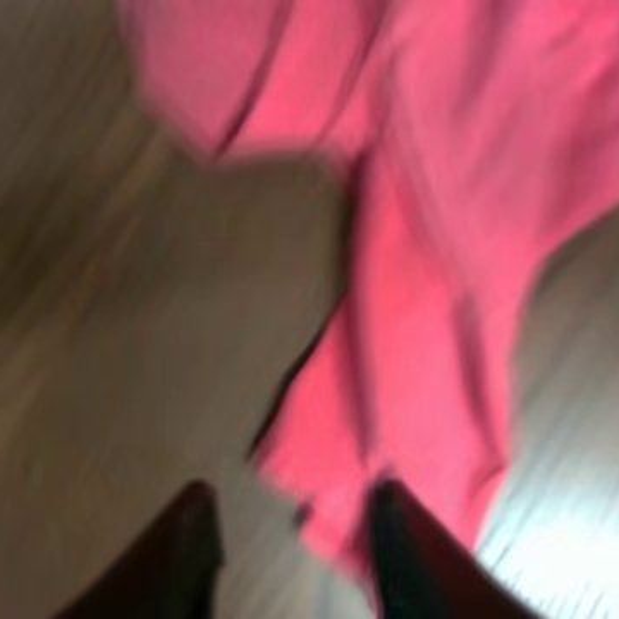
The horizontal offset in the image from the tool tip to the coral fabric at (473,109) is 0.11 m to the right.
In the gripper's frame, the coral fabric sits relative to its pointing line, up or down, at 0.03 m up.
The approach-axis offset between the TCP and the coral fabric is 0.28 m.
